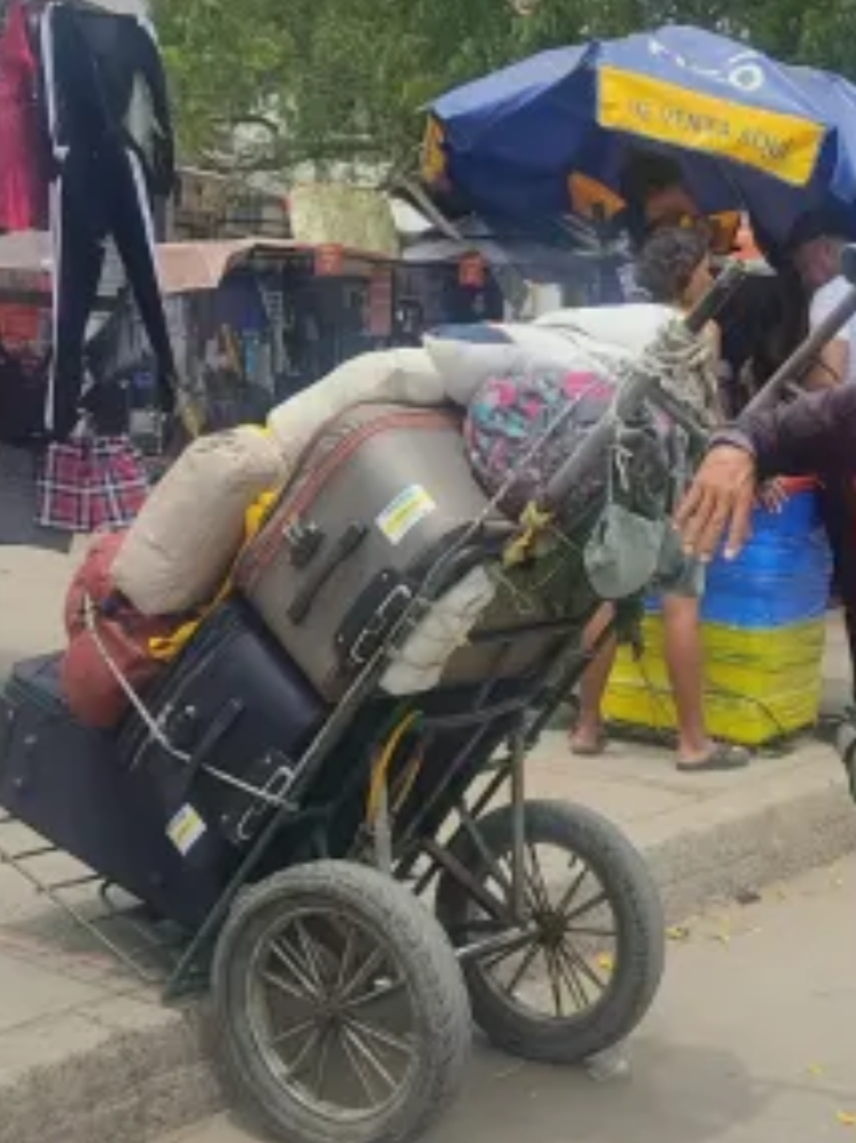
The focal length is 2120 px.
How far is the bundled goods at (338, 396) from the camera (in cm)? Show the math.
Endpoints: (269, 433), (434, 364)
Real span ≈ 35.6 cm
Span in the image = √((434 − 269)² + (433 − 364)²) = 179 px
Distance from the camera = focal length × real span ÷ span in the image = 2120 × 35.6 ÷ 179 = 421.6 cm
